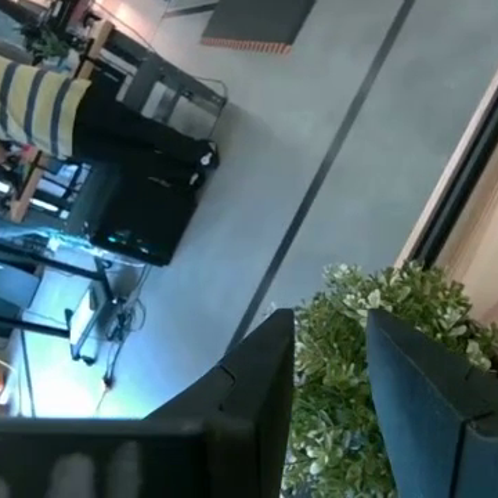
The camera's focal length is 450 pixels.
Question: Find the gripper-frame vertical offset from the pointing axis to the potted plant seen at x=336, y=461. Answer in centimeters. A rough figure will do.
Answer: down: 12 cm

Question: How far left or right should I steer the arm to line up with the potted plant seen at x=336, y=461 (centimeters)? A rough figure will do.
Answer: right: 1 cm

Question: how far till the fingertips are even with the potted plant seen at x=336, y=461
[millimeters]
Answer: approx. 76 mm

